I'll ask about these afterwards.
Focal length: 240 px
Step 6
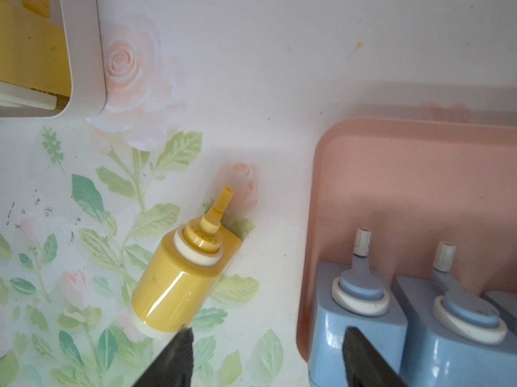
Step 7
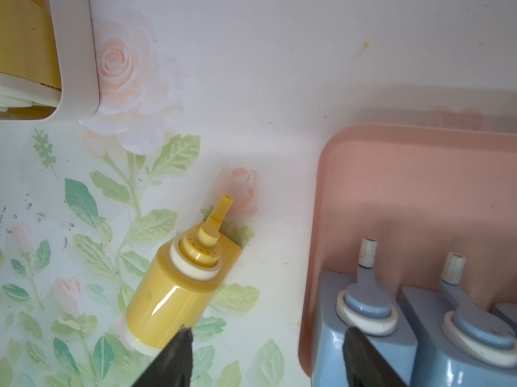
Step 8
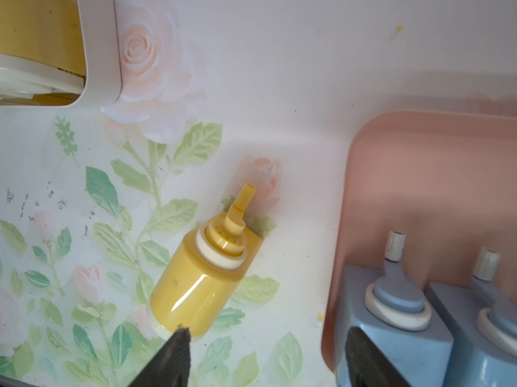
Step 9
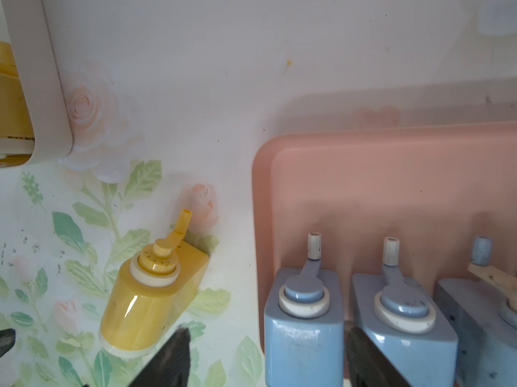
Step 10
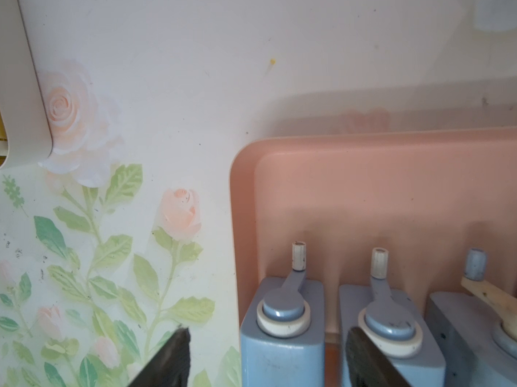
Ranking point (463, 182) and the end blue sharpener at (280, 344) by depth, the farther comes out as point (463, 182).
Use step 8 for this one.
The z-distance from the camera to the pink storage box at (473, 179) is 17.2 cm.
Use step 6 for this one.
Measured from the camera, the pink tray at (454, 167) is 18.6 cm away.
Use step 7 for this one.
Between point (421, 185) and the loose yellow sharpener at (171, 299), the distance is 19.2 cm.
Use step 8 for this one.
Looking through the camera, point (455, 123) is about 16.8 cm away.
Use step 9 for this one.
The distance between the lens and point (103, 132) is 25.5 cm.
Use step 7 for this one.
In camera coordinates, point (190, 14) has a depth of 20.3 cm.
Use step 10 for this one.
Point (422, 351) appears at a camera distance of 13.3 cm.
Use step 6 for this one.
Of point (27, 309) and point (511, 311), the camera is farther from point (27, 309).
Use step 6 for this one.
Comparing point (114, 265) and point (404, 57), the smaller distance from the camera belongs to point (404, 57).
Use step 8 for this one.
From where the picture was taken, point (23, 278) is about 30.0 cm away.
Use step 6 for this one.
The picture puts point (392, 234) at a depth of 20.1 cm.
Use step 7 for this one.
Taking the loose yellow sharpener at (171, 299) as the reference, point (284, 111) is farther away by 5.0 cm.
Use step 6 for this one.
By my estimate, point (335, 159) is 20.4 cm from the camera.
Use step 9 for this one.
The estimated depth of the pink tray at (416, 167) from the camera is 19.4 cm.
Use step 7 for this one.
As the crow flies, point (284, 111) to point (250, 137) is 3.4 cm.
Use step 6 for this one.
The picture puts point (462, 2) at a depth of 17.3 cm.
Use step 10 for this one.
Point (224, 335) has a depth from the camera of 24.6 cm.
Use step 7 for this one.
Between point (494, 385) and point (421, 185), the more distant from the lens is point (421, 185).
